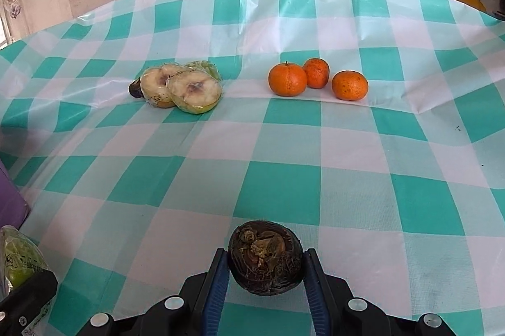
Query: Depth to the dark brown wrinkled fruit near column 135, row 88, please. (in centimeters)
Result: Maybe 30.7 centimeters.
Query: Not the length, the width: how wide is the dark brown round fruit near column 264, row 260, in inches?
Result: Around 1.3 inches, I'd say.
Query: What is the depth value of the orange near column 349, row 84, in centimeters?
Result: The camera is 24.6 centimeters from the orange near column 349, row 84.
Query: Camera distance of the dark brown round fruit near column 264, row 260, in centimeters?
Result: The depth is 10.8 centimeters.
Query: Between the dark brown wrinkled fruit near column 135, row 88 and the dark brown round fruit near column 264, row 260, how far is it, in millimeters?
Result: 329 millimeters
